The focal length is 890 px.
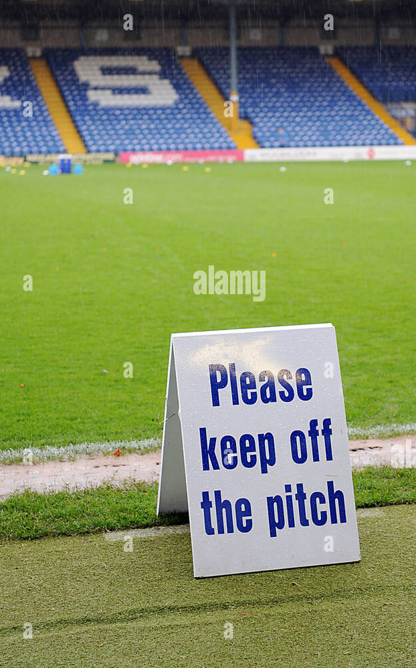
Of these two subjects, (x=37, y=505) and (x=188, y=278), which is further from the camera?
(x=188, y=278)

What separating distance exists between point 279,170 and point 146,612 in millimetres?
26147

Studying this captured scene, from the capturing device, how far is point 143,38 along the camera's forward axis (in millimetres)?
44811

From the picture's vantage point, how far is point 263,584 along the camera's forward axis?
446 centimetres

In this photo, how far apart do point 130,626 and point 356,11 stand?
45.7 meters

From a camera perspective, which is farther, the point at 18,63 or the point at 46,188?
the point at 18,63

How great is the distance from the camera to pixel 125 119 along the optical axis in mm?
39622

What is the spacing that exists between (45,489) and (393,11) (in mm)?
44671

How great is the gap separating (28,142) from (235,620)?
34806 millimetres

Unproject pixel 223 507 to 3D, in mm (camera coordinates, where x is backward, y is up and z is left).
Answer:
(-4433, -862, -79)

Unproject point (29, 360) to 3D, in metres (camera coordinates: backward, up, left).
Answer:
(-8.66, -0.25, 1.73)

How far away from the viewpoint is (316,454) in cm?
459

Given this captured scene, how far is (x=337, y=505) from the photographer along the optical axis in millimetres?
4552

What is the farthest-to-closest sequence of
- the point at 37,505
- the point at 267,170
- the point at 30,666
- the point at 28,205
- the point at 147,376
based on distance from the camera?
the point at 267,170 → the point at 28,205 → the point at 147,376 → the point at 37,505 → the point at 30,666

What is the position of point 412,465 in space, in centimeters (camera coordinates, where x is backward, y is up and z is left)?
(-598, -89, -138)

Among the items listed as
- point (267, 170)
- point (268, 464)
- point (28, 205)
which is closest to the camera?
point (268, 464)

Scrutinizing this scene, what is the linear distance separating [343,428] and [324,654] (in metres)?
1.23

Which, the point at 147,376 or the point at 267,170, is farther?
the point at 267,170

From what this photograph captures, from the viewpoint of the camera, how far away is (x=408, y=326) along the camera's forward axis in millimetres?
9723

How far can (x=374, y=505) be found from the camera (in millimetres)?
5407

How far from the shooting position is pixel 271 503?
177 inches

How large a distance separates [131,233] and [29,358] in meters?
7.45

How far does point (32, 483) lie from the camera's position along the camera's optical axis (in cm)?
577
